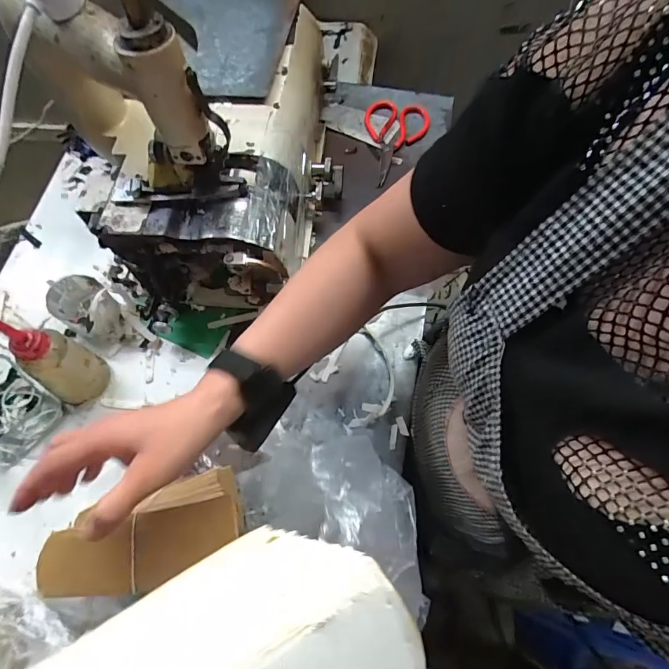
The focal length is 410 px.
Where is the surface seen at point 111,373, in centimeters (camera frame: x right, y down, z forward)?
(-29.0, 5.1, 53.0)

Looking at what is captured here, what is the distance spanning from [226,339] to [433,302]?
10.98 inches

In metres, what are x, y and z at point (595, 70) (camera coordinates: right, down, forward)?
(0.120, -0.121, 0.187)

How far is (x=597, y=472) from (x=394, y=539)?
0.553 ft

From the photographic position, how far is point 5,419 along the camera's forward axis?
489 millimetres

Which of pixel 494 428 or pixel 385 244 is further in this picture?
pixel 385 244

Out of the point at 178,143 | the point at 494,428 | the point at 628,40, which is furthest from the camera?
the point at 178,143

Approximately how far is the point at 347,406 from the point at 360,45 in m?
0.686

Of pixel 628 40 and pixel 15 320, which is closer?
pixel 628 40

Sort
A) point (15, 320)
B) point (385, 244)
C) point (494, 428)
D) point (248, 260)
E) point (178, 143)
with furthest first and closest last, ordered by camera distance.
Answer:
point (15, 320), point (248, 260), point (178, 143), point (385, 244), point (494, 428)

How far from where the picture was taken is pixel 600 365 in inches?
7.93

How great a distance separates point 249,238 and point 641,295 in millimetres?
364

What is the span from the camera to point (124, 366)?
533mm

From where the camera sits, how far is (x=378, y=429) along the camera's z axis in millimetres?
486

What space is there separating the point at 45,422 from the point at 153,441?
31.5 centimetres

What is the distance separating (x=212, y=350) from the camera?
0.541 meters

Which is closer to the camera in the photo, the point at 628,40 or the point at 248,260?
the point at 628,40

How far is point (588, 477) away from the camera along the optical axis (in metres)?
0.203

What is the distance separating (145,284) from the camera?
549 mm

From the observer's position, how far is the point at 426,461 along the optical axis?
0.468 m

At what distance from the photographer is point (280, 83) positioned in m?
0.540

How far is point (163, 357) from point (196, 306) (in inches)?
3.20

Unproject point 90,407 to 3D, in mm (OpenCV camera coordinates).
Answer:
(-305, 91, 507)
